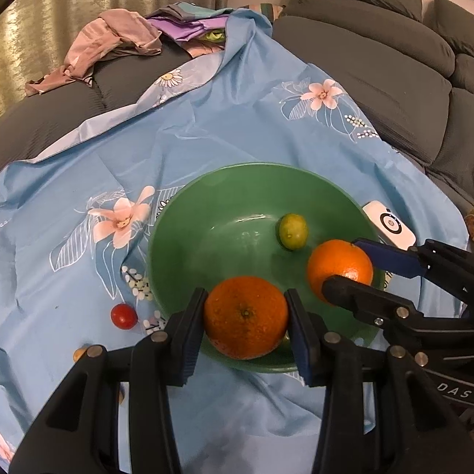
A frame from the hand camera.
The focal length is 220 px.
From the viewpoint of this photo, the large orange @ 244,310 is 0.091 m away.
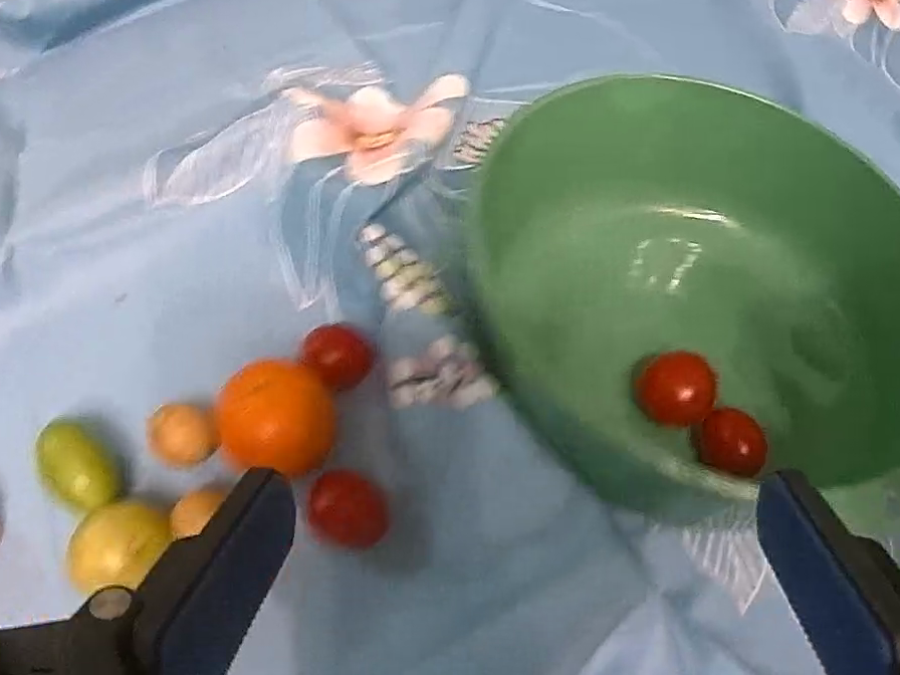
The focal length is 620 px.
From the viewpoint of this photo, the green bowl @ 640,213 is 0.306 m away.
